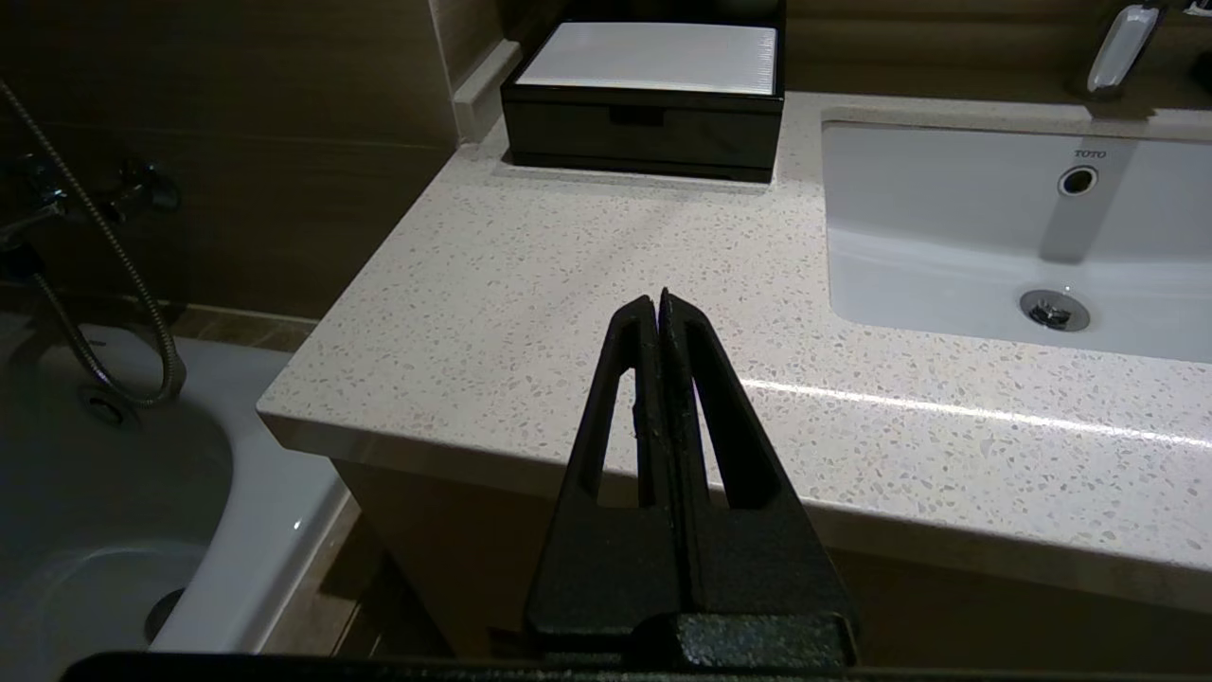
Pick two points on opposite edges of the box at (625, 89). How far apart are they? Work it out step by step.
Physical size ≈ 22.0 cm
Endpoints: (500, 88), (785, 92)
Apparent size = sqrt((785 - 500)^2 + (92 - 88)^2) = 285 px
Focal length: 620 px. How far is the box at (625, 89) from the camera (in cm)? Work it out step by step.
Distance from the camera = focal length * physical size / apparent size = 620 * 22.0 / 285 = 47.9 cm
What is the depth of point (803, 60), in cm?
65.4
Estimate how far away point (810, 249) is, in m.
0.431
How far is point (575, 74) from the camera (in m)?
0.495
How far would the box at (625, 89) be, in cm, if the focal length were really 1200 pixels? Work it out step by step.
Distance from the camera = focal length * physical size / apparent size = 1200 * 22.0 / 285 = 92.6 cm
